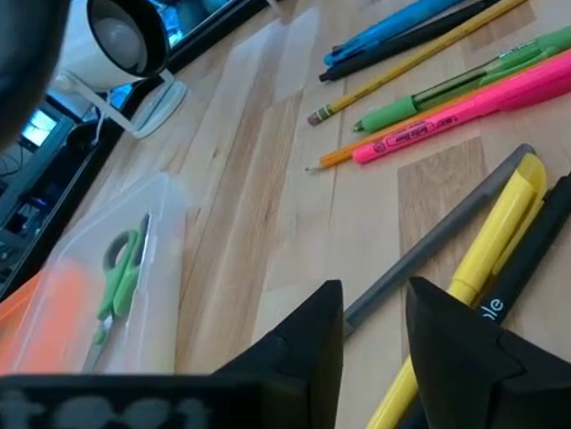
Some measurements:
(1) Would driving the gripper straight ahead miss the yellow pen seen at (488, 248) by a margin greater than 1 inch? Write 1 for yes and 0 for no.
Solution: 1
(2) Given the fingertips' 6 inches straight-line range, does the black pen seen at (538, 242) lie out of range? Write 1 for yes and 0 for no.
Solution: 0
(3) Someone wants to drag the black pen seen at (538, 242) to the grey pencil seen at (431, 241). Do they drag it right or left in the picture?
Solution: Left.
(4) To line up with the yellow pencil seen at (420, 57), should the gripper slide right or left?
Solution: Right.
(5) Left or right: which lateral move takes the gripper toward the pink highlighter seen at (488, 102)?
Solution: Right.
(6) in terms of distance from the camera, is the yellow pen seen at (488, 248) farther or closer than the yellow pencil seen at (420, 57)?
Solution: Closer.
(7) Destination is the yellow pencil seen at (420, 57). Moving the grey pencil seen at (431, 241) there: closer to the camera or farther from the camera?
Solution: Farther.
